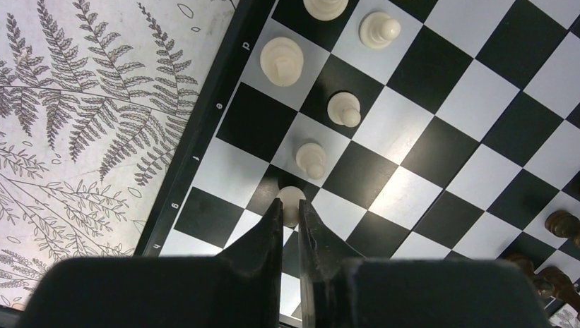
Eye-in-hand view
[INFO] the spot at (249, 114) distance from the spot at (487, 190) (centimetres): 14.2
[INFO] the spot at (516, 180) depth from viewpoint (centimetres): 17.2
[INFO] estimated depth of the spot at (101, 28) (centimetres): 15.3
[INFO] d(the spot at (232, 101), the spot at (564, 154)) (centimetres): 18.4
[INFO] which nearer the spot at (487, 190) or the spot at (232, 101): spot at (232, 101)
